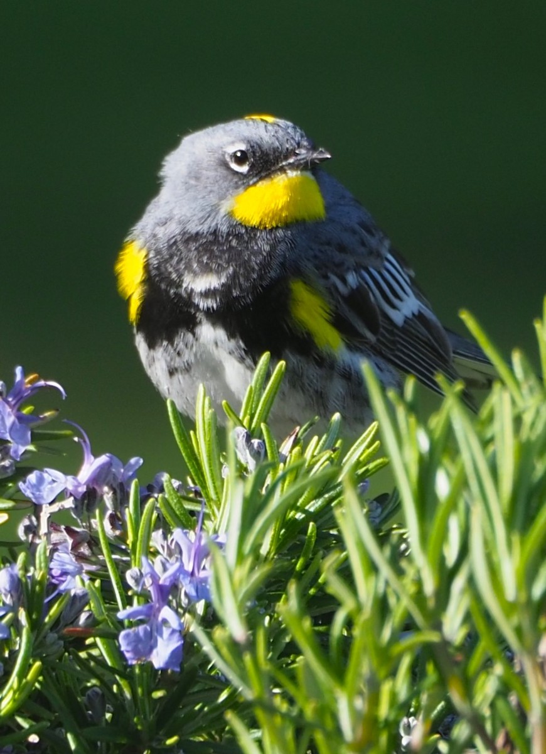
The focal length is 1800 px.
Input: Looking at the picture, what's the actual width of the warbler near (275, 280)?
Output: 59 mm
